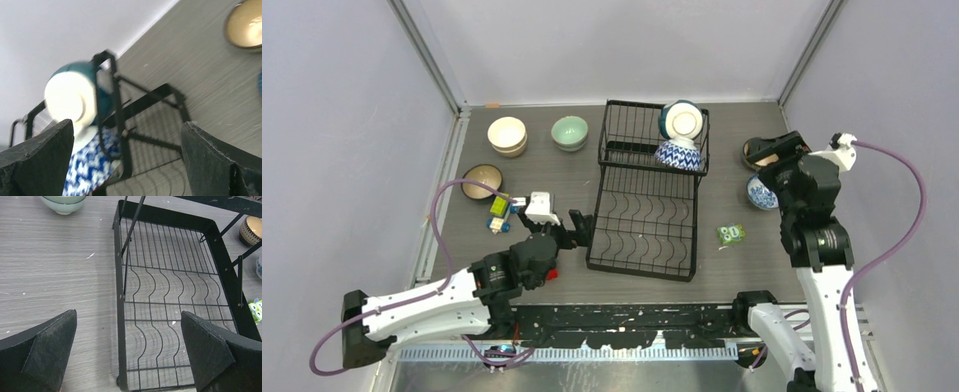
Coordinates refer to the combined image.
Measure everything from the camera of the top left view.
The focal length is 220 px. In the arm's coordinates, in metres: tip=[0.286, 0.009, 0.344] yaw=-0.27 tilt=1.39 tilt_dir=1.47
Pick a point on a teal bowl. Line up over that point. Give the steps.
Teal bowl: at (71, 94)
Going straight down, the gripper lands at: (259, 171)
Offset right in the image ≈ -0.154 m
Offset up in the image ≈ 0.093 m
Image right, in the arm's axes = (cos(yaw), sin(yaw)) = (cos(-0.27), sin(-0.27)) = (0.964, -0.267)
Image up, in the arm's axes = (-sin(yaw), cos(yaw)) = (0.267, 0.964)
Move = offset right × image right + offset up × image up = -0.154 × (0.964, -0.267) + 0.093 × (0.267, 0.964) = (-0.124, 0.131) m
Goal = tip + move = (0.286, 0.009) + (-0.124, 0.131) = (0.162, 0.140) m
Length of the move = √((-0.124)² + 0.131²) = 0.180 m
Lined up before the move (within 0.02 m)? 0.180 ≥ 0.02, so no
